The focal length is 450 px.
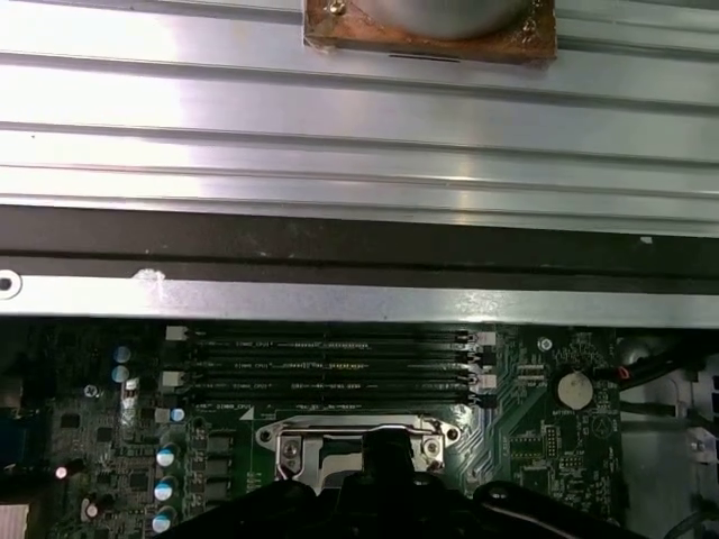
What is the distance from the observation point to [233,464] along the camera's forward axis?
0.215 metres

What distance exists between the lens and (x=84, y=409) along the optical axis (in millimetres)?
210

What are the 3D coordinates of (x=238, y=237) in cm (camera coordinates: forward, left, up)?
(7.9, 2.1, 0.7)

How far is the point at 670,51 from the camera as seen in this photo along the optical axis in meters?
0.298

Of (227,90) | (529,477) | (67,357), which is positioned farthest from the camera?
(227,90)

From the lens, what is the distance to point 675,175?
11.51 inches

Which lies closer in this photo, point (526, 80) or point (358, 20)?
point (358, 20)

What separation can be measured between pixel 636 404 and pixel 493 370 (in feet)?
0.336

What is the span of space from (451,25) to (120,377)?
10.36 inches

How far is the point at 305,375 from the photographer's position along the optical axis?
0.731 ft

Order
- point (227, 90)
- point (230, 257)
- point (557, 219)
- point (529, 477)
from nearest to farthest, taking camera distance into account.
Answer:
point (230, 257) → point (529, 477) → point (227, 90) → point (557, 219)

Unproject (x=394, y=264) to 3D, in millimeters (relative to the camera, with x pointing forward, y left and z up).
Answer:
(83, -7, 2)

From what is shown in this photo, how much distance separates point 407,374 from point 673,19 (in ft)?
0.993

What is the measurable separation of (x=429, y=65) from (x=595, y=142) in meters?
0.119

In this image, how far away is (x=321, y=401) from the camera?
222mm

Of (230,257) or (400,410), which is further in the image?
(400,410)

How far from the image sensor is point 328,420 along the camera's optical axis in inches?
8.70

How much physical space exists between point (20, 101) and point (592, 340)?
337mm

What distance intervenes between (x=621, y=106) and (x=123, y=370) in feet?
1.100

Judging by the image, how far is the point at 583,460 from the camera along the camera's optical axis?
0.237m

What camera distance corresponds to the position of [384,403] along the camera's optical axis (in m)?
0.225

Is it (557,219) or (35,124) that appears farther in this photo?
(557,219)

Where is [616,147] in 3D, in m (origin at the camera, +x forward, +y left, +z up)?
(0.288, -0.169, 0.084)
